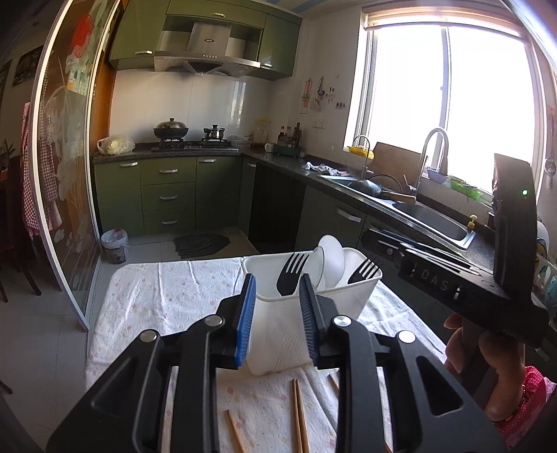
the spot at x=412, y=87 depth estimate	101 cm
the spot at x=148, y=338 depth estimate	6 cm
the spot at x=410, y=251 depth estimate	11 cm
the spot at x=252, y=156 depth estimate	160 cm
the spot at x=153, y=66 depth estimate	132 cm
the spot at x=320, y=185 depth estimate	99 cm
